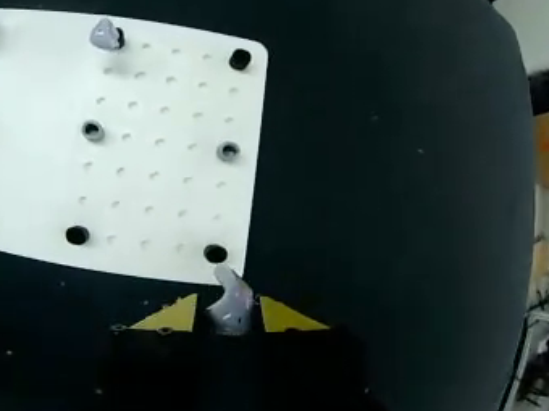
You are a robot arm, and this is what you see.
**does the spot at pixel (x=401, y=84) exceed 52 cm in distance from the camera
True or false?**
false

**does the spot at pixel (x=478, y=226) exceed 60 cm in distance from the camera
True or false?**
false

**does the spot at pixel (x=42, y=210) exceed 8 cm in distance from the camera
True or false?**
true

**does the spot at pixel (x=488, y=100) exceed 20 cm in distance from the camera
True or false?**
true

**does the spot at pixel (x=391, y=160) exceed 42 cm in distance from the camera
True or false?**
false

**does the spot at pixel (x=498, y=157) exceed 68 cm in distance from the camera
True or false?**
false

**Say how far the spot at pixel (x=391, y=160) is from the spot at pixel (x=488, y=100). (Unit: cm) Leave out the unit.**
17.4

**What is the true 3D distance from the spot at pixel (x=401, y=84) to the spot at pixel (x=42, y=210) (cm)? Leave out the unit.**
28.1

